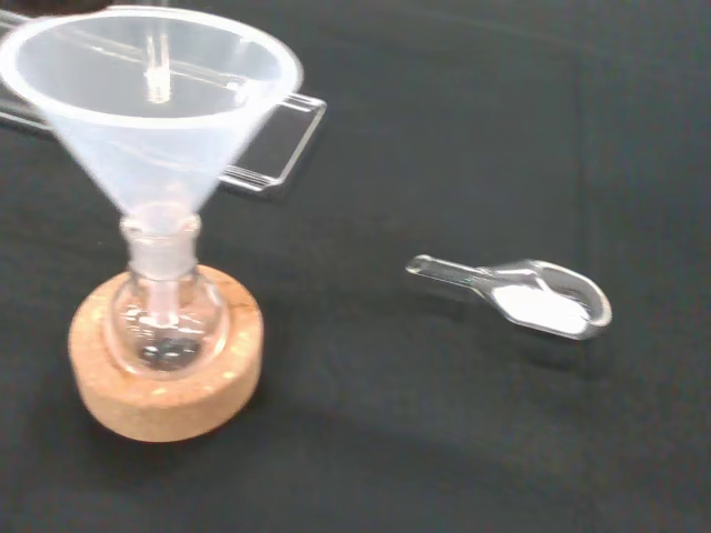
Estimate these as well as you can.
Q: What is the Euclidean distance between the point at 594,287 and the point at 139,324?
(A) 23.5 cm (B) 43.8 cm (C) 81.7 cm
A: A
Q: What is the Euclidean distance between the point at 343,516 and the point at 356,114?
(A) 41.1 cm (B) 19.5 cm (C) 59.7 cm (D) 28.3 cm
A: D
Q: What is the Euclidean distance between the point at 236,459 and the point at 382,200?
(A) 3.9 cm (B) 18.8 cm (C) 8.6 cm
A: B
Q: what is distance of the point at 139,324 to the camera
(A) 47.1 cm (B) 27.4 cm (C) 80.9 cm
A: B
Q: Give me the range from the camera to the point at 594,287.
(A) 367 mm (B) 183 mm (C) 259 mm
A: A
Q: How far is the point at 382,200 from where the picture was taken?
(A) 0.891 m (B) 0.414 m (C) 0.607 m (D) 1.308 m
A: B
